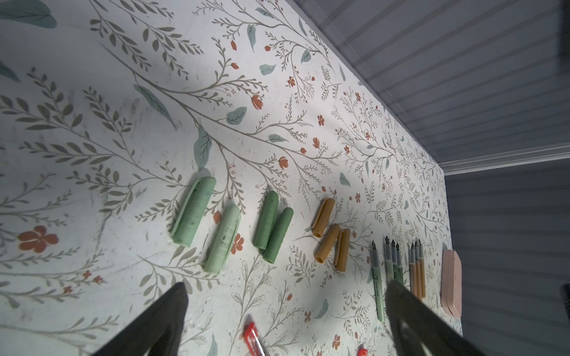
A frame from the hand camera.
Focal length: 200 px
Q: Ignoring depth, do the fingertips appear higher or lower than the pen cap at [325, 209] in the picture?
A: Lower
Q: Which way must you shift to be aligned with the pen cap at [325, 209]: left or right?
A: Right
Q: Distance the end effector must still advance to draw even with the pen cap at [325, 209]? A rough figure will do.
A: Approx. 16 centimetres
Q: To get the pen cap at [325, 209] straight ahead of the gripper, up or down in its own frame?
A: Down
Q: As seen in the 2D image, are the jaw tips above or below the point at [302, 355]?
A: Above
